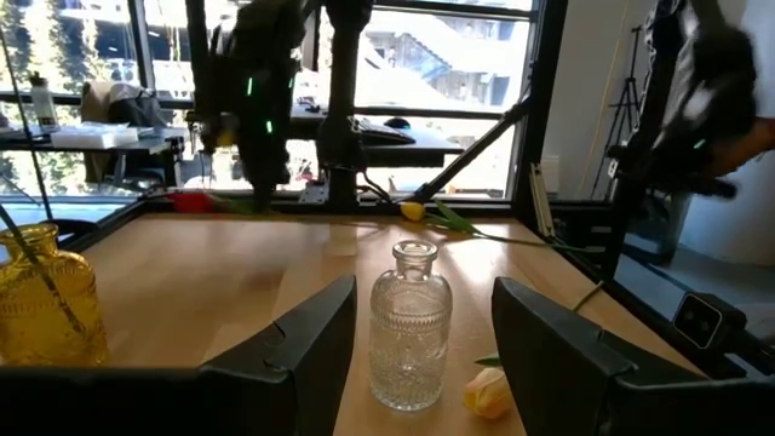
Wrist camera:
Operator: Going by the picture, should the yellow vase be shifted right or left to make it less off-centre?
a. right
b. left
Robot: a
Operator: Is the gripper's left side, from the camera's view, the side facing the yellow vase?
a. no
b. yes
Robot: b
